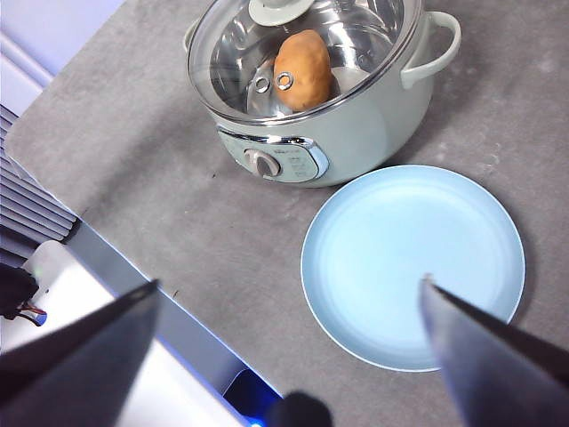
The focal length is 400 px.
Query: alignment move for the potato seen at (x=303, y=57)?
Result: 1.3 cm to the right; 7.1 cm up
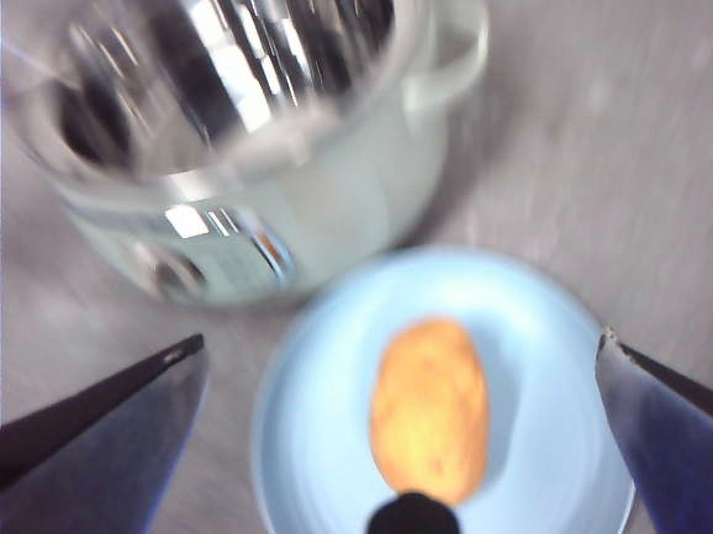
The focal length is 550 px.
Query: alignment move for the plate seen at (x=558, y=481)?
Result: 8.0 cm to the right; 14.8 cm down
